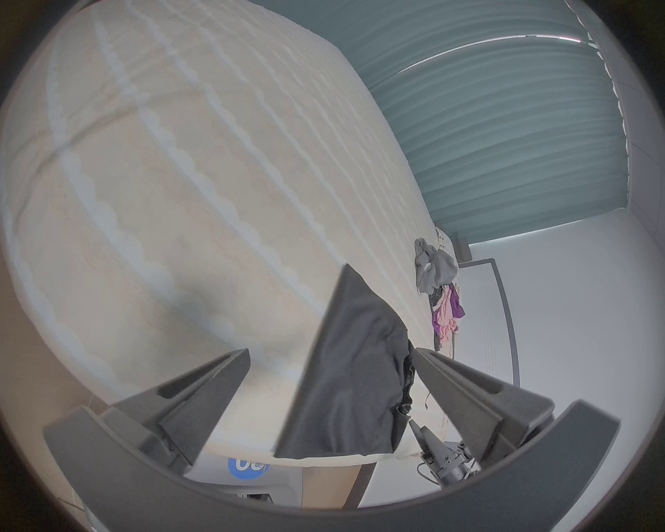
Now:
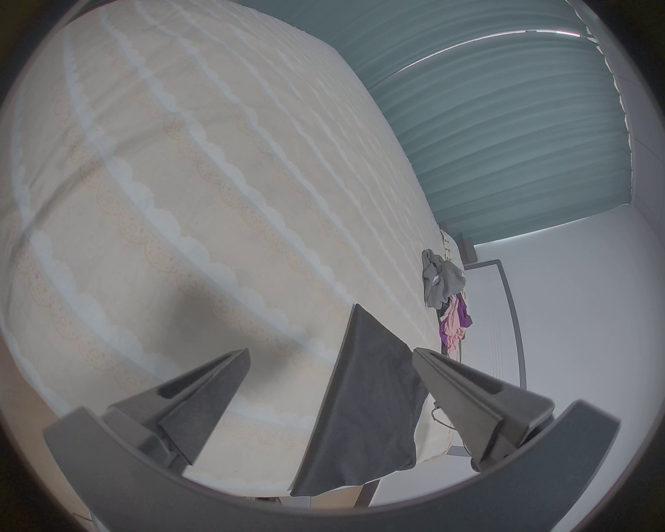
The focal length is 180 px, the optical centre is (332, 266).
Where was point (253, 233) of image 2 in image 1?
[255, 181]
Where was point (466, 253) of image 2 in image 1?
[461, 252]
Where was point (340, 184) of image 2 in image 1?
[335, 161]
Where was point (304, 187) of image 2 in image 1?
[302, 156]
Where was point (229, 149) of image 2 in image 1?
[239, 116]
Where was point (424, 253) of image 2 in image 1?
[417, 241]
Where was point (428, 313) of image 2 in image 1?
[421, 299]
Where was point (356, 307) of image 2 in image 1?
[346, 266]
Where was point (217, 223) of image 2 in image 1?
[226, 168]
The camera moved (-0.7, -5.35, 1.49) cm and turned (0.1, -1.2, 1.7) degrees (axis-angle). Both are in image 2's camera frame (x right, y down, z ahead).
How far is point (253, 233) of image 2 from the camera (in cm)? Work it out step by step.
Same point in image 1: (255, 181)
Lens distortion: too large to triangulate
Estimated depth ≈ 14.9 cm
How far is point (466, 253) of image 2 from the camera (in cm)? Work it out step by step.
Same point in image 1: (461, 252)
Lens distortion: too large to triangulate
Estimated depth ≈ 146.5 cm
